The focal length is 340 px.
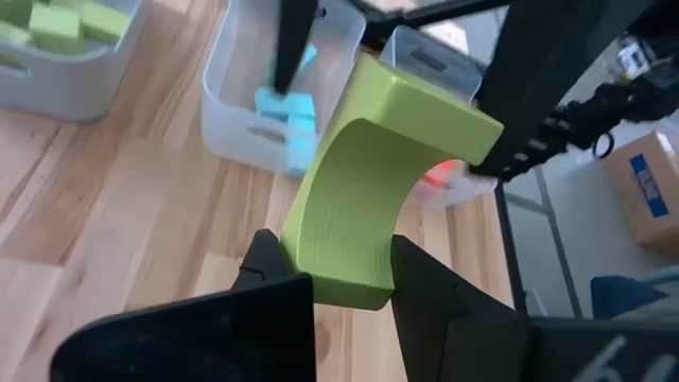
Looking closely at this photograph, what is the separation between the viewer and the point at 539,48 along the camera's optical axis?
87 millimetres

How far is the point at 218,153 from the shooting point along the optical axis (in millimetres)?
317

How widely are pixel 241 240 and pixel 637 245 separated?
2.91 metres

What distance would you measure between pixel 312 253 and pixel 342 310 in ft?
0.78

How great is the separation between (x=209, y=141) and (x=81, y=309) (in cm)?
15.8

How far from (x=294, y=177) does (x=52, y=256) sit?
19.9 cm

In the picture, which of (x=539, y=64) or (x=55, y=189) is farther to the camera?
(x=55, y=189)

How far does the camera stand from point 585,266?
1.92 meters

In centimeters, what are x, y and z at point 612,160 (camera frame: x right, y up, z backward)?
(200.1, 24.5, -250.9)

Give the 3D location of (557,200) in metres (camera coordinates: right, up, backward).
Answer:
(1.322, -0.037, -2.090)

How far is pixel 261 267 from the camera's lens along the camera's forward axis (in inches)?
2.99

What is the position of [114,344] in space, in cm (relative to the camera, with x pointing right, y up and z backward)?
(-2.6, -1.7, -3.8)

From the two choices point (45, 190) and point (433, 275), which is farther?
point (45, 190)

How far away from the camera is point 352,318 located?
0.31 metres

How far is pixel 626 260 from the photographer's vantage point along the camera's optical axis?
215.3 cm

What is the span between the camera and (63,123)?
0.27 metres

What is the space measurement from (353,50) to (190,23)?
0.18m

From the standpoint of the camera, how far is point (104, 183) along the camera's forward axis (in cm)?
26.8

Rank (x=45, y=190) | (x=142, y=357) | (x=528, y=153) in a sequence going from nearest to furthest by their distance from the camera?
(x=142, y=357), (x=45, y=190), (x=528, y=153)

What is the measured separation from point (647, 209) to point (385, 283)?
9.738 ft

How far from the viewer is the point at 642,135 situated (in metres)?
2.46

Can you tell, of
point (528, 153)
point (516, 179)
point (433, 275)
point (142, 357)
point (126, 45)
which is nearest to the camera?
point (142, 357)

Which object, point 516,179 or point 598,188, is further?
point 598,188
